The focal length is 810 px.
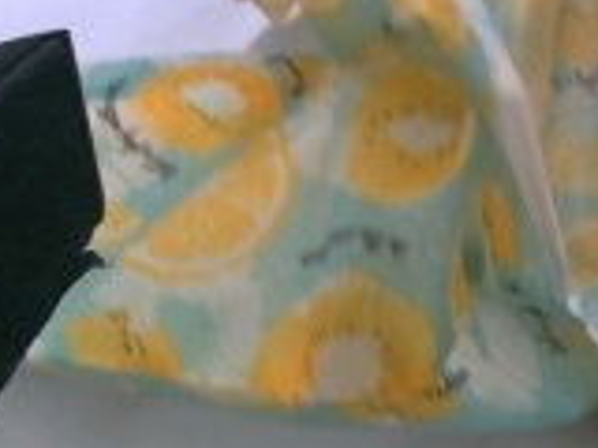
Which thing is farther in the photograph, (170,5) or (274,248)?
(170,5)

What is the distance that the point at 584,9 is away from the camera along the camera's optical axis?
0.778 ft

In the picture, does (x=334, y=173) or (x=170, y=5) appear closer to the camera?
(x=334, y=173)

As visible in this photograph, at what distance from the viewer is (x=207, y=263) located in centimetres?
22.3

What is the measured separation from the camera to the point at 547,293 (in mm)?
200

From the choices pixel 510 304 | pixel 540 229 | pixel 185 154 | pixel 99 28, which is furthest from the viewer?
pixel 99 28

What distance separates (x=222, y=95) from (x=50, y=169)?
0.162 meters

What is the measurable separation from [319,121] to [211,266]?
0.159ft

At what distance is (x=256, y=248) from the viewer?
22.1 cm

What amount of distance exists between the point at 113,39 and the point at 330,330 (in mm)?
195

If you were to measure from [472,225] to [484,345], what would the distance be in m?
0.031

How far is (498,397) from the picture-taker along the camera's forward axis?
0.209 metres

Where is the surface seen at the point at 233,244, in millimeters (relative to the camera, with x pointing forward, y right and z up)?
(223, -16, -5)

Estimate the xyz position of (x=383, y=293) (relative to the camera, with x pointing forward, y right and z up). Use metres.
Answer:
(0.210, 0.022, -0.017)

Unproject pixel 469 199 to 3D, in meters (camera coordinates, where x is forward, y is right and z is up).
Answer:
(0.208, 0.044, 0.006)

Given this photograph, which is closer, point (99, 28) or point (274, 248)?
point (274, 248)

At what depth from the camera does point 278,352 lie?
0.693 ft

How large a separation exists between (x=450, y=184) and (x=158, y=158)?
0.279 ft

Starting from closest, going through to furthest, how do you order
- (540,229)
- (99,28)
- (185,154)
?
(540,229)
(185,154)
(99,28)

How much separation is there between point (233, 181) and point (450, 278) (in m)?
0.066

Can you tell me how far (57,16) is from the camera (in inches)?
14.03

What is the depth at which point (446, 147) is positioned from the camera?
20.9cm

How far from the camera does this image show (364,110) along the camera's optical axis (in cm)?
21.9
